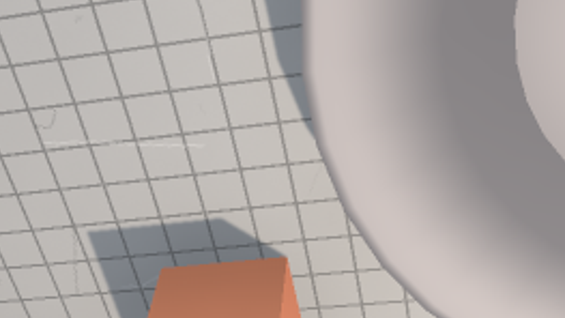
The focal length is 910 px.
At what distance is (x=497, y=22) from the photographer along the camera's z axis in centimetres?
20.5

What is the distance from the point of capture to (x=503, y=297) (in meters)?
0.23

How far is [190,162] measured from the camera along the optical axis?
23.8cm

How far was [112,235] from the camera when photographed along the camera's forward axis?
254 mm

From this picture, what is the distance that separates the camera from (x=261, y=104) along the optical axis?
0.23 m

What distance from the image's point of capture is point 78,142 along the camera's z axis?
23.8 cm

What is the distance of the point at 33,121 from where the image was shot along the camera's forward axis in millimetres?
235
